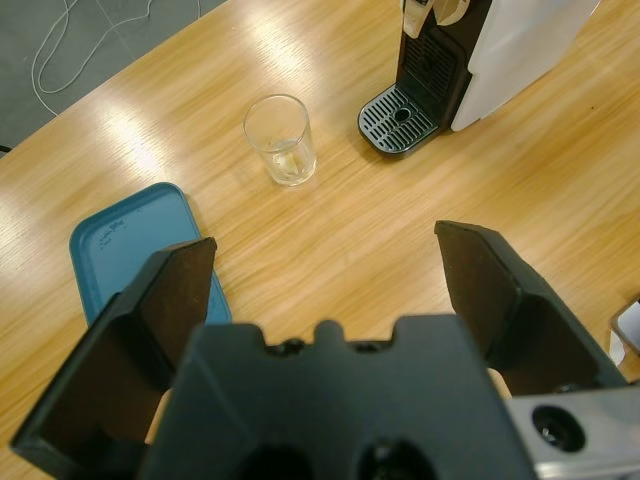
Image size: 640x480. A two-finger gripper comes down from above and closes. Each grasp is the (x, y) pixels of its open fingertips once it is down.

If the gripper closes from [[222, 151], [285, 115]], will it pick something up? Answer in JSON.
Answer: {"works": false, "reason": "finger_hits_object"}

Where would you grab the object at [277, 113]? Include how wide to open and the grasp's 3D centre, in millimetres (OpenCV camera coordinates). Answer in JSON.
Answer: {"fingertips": [[245, 151], [316, 121]], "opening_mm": 90, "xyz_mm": [-53, -143, 346]}

